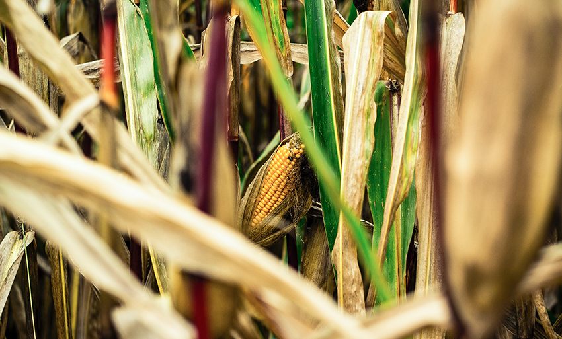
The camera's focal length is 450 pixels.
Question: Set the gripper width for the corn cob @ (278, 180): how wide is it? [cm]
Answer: 5.1cm

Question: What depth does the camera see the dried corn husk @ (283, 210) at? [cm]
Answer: 80.7cm

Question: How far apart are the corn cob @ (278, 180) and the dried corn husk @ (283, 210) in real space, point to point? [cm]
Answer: 6.7cm

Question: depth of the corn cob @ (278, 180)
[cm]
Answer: 77.0cm

